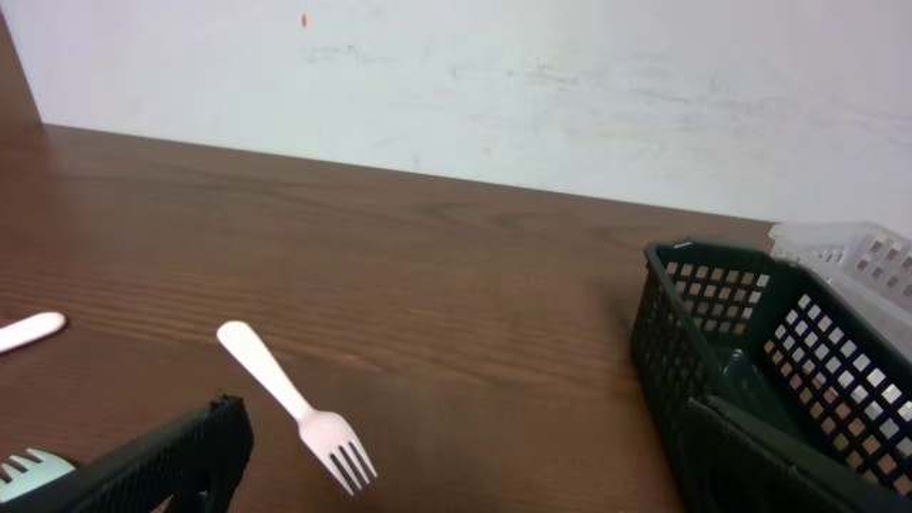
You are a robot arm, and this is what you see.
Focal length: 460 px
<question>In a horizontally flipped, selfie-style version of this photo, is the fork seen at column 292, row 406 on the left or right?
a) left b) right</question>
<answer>b</answer>
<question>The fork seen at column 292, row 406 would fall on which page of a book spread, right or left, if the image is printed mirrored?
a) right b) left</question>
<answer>a</answer>
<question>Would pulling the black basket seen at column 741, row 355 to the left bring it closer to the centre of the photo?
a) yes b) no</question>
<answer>a</answer>
